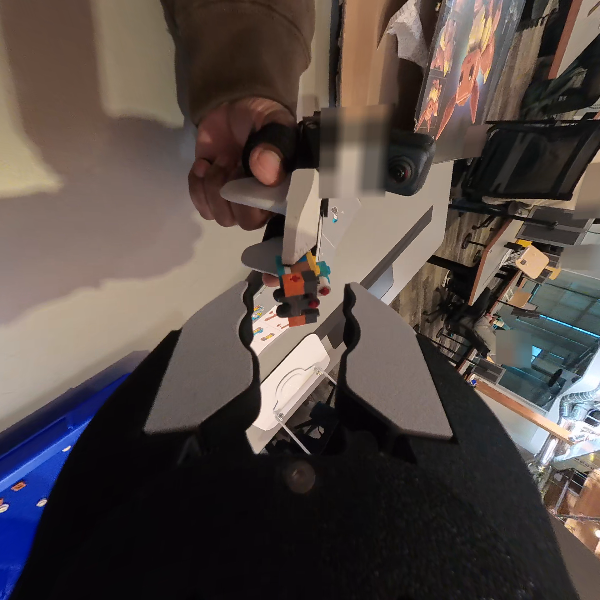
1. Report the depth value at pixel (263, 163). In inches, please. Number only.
5.5
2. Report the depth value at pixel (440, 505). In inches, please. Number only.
1.8
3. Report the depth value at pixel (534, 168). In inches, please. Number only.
66.1
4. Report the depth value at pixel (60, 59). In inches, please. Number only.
7.0
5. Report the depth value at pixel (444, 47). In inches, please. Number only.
12.5
